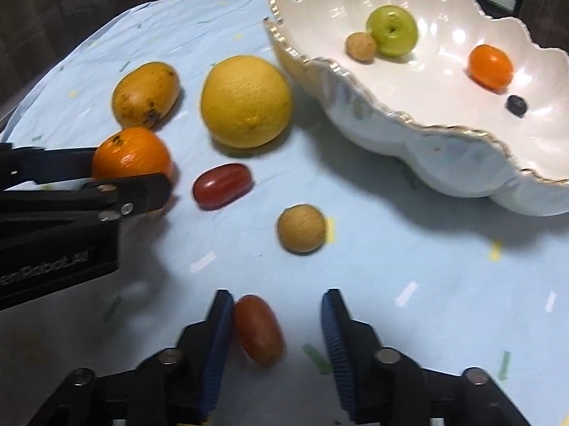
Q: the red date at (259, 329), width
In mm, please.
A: roughly 18 mm
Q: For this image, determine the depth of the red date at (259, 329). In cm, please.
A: roughly 11.0 cm
